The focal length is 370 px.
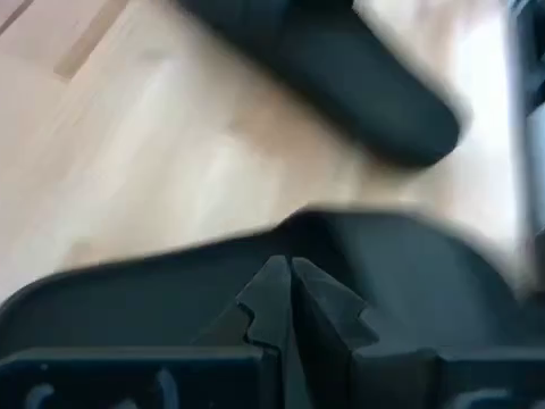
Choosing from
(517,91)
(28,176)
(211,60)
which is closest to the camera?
(28,176)

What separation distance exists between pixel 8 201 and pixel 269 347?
168 mm

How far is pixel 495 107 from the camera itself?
13.03 inches

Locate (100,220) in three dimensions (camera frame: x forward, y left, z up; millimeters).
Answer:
(177, 85, -8)

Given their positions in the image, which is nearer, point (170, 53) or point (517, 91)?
point (170, 53)

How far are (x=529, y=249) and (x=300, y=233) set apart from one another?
0.181 metres

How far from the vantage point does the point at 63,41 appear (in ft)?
0.703

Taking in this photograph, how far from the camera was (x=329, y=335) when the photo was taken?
0.068 m

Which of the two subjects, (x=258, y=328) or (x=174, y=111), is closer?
(x=258, y=328)

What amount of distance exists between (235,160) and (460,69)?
0.802 ft

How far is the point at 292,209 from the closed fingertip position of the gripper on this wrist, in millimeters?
108

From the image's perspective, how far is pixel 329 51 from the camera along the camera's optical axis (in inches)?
10.10

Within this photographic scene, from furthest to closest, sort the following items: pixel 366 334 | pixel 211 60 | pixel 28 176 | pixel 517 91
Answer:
pixel 517 91 → pixel 211 60 → pixel 28 176 → pixel 366 334

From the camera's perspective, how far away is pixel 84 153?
189 mm

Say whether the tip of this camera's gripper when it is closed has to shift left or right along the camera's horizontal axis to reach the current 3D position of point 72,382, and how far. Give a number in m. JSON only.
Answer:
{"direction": "left", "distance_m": 0.024}

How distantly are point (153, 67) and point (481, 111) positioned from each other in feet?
0.890

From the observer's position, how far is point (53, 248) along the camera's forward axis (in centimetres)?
16.5

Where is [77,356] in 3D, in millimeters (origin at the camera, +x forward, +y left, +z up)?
(33, 18, -14)

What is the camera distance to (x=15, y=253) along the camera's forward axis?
158 millimetres

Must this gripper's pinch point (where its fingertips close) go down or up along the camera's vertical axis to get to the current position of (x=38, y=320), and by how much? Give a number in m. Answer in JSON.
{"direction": "down", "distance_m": 0.028}

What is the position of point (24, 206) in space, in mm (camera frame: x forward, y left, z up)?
(169, 118, -1)

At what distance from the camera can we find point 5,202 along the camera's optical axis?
16.6 cm

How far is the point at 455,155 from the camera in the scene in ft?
0.946

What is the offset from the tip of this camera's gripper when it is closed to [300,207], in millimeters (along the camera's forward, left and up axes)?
(110, -11, 18)

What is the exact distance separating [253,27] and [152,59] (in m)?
0.070

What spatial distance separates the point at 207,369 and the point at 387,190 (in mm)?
232

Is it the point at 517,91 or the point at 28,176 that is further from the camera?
the point at 517,91
